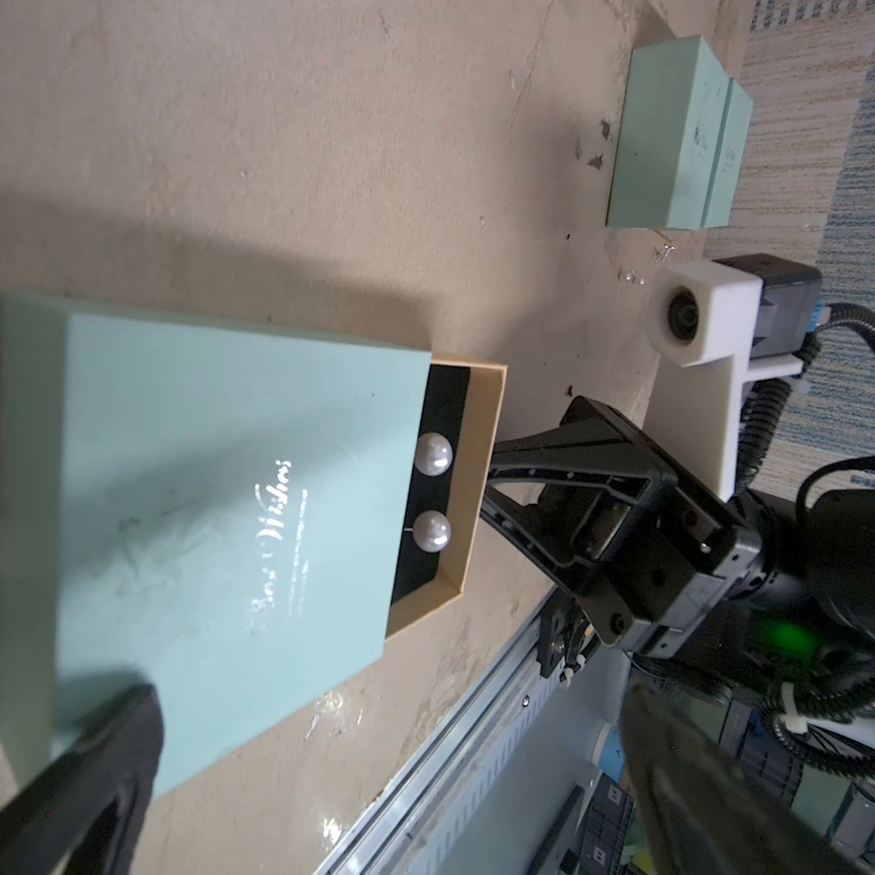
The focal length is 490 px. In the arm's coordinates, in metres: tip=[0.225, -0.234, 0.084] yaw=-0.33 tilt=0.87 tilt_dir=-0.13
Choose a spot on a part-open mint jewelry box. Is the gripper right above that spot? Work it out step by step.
Part-open mint jewelry box: pixel (201, 485)
Spot straight below the gripper: (292, 623)
Offset right in the picture ~ -0.017 m
Offset up in the picture ~ 0.041 m
Picture right, in the arm's axes = (cos(yaw), sin(yaw)) = (cos(-0.33), sin(-0.33)) = (0.946, -0.324)
Picture up, in the arm's axes = (-sin(yaw), cos(yaw)) = (0.324, 0.946)
Move = offset right * picture right + offset up * picture up = -0.017 * (0.946, -0.324) + 0.041 * (0.324, 0.946) = (-0.003, 0.044) m
New position = tip + move = (0.225, -0.234) + (-0.003, 0.044) = (0.222, -0.190) m
Distance to move = sqrt((-0.003)**2 + 0.044**2) = 0.044 m
Lined up (within 0.02 m)? 0.044 >= 0.02, so no
